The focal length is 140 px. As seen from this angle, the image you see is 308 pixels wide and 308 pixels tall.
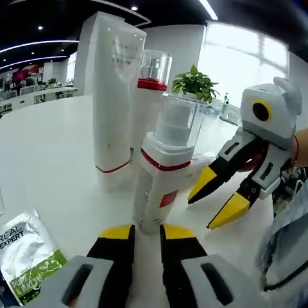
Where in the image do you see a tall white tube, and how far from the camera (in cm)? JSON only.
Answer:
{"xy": [114, 103], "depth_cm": 10.7}

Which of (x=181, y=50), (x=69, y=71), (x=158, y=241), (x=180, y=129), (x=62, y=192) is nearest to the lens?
(x=180, y=129)

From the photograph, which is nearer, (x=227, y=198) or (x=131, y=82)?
(x=131, y=82)

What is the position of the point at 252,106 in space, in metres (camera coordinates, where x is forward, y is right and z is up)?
(0.122, 0.117, 0.058)

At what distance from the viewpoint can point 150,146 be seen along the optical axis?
8.1 centimetres

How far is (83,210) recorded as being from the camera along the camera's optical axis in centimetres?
12.4

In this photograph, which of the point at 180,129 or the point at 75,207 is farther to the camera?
the point at 75,207

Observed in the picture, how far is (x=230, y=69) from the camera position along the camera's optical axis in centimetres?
176.9

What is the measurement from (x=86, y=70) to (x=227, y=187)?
2652 millimetres

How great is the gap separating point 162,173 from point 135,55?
113 mm

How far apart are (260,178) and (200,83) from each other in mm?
1093

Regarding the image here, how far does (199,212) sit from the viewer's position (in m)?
0.15

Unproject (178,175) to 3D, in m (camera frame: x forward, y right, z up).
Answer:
(0.086, 0.016, -0.014)

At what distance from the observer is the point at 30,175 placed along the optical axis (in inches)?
5.49

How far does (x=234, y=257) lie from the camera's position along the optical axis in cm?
9.7

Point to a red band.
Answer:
(152, 84)

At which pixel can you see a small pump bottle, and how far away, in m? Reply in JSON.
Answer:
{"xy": [159, 169], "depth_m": 0.081}

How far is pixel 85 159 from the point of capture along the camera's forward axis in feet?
0.67

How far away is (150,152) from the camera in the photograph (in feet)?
0.27

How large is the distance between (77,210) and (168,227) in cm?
9.8
